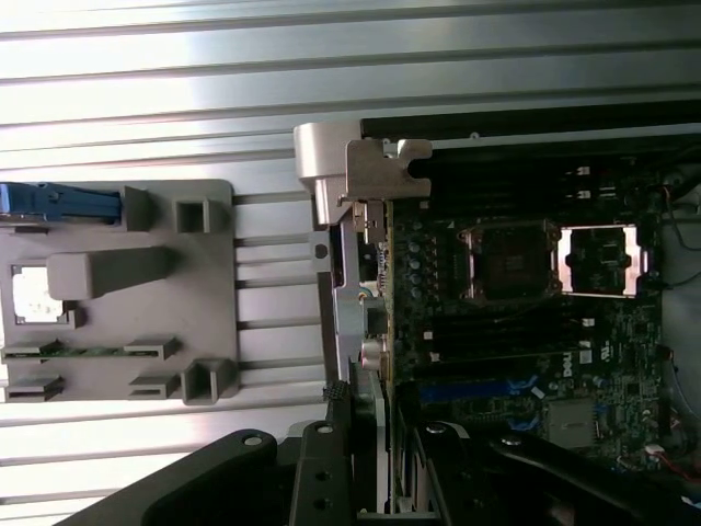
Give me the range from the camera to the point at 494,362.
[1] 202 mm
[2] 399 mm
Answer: 2
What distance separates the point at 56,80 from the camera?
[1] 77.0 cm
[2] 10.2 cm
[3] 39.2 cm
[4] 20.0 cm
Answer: 3
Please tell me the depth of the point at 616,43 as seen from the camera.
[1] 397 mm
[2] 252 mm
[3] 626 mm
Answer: 1
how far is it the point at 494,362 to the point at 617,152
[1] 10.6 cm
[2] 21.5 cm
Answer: 2
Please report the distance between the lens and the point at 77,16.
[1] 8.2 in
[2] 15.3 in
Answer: 2
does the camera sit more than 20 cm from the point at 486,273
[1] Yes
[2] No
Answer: 1
